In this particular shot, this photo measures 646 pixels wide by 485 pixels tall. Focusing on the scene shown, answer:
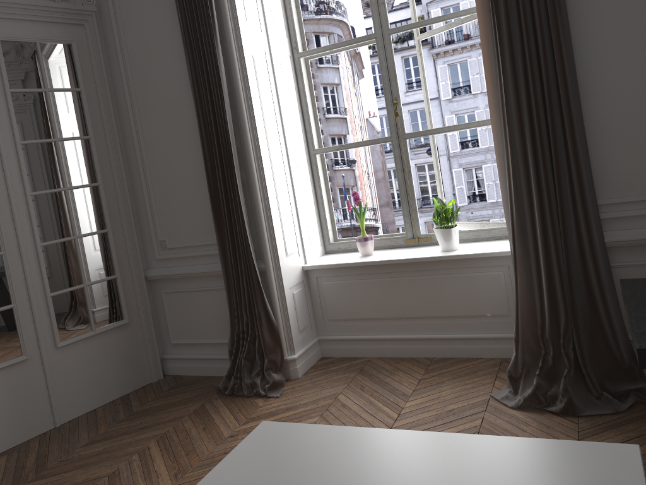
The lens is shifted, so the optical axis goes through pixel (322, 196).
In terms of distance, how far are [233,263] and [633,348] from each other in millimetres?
2380

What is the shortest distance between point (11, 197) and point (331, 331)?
90.6 inches

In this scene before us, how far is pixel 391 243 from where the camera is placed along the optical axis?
408 centimetres

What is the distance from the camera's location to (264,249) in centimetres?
370

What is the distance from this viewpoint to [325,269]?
3.99 metres

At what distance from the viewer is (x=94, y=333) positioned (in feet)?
12.5

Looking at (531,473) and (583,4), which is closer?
(531,473)

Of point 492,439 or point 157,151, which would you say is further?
point 157,151

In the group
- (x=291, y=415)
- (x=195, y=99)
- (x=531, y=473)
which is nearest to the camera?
(x=531, y=473)

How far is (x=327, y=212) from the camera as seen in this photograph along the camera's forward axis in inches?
172

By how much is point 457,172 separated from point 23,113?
4.70 m

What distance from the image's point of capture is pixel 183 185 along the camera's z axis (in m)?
3.98

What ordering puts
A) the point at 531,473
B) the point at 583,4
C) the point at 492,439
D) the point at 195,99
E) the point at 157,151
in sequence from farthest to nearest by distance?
the point at 157,151 > the point at 195,99 > the point at 583,4 > the point at 492,439 > the point at 531,473

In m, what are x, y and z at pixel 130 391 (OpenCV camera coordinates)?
(-1.38, 1.39, 3.99)

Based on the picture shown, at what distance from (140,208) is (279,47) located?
62.1 inches

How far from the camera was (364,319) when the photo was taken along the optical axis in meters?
3.91

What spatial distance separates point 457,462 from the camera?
3.85 ft

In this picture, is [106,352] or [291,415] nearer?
[291,415]

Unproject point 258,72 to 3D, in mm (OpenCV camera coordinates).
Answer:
(-433, -839, 3771)

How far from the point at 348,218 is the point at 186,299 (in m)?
3.34

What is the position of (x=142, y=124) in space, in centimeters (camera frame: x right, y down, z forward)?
(-131, -53, 406)

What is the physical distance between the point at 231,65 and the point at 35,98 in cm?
131

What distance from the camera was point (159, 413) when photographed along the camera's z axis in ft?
11.6
